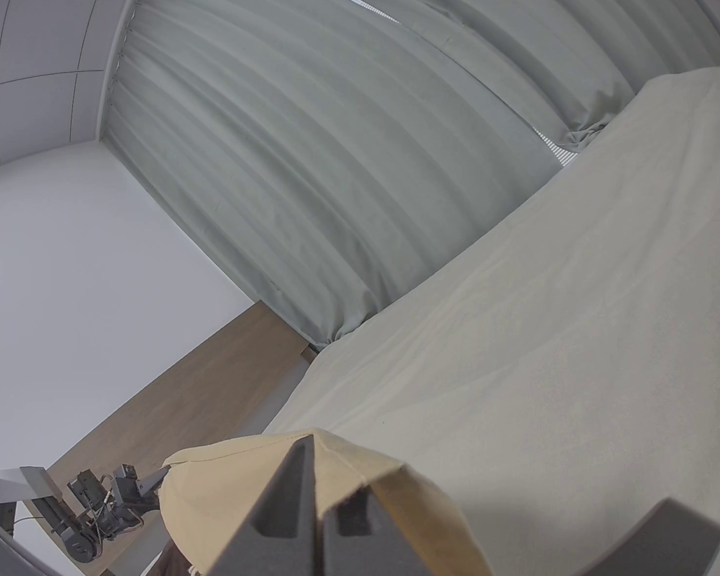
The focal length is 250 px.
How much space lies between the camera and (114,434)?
0.56 m

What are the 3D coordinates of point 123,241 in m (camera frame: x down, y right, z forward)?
(-0.302, -1.347, 1.079)

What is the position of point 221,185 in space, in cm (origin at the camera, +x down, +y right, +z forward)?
(-55.9, -71.1, 117.4)

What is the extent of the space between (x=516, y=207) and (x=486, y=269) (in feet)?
1.30

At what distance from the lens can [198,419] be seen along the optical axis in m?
0.82

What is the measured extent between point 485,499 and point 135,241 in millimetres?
1782

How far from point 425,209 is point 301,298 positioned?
770mm

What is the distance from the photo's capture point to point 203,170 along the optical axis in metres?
1.17

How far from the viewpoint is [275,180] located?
106.4cm

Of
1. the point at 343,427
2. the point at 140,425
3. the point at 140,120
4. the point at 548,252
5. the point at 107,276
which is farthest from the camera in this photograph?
the point at 140,120

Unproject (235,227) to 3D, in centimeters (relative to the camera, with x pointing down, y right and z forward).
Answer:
(-33.8, -67.0, 126.6)

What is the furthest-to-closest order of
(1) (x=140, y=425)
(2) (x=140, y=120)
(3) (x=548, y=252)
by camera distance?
(2) (x=140, y=120) → (1) (x=140, y=425) → (3) (x=548, y=252)

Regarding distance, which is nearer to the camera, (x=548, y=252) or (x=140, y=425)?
(x=548, y=252)

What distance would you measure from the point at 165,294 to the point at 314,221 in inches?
34.77

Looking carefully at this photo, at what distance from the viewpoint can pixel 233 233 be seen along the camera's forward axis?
127.5 cm

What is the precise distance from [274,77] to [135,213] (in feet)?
3.98

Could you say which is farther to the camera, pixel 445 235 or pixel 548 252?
pixel 445 235

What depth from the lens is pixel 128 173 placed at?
4.341 feet

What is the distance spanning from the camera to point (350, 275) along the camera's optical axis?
1163 millimetres

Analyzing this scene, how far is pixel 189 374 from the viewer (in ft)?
2.97

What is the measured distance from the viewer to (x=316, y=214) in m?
1.11

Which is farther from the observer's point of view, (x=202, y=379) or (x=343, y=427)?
(x=202, y=379)

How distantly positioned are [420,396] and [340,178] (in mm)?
869
